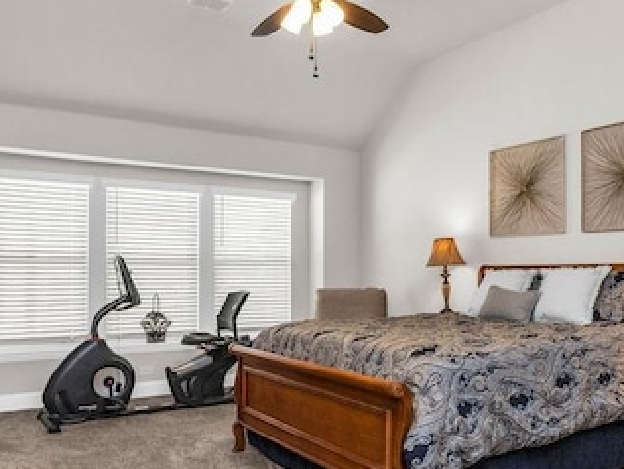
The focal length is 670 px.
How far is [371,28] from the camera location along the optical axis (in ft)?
12.7

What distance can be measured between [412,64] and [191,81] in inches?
80.7

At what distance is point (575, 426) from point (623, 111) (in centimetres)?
235

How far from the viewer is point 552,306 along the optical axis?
4.29 metres

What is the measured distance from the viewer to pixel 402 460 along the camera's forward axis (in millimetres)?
2704

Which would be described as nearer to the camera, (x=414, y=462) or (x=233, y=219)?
(x=414, y=462)

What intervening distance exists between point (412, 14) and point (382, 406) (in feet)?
11.2

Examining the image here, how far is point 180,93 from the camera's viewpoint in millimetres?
5779

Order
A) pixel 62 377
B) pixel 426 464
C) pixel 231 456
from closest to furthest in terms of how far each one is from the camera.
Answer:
1. pixel 426 464
2. pixel 231 456
3. pixel 62 377

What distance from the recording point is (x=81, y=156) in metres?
5.70

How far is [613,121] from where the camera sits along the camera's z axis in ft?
15.1

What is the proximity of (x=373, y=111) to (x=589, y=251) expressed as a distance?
274 centimetres

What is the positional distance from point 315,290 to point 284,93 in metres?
1.87

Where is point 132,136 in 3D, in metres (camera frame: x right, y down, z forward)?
(-1.55, -0.84, 5.87)

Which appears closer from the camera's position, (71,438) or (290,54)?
(71,438)

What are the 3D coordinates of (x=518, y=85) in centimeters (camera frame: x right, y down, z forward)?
(163, -116, 527)

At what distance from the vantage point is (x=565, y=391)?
3.23 m

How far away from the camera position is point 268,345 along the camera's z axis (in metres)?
3.97

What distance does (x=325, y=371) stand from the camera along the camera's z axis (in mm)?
3167

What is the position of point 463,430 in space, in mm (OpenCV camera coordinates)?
(648, 837, 2778)

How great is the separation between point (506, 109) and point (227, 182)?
2749 millimetres

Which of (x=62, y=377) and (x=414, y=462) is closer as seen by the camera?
(x=414, y=462)

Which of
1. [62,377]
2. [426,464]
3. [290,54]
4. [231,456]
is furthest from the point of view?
[290,54]
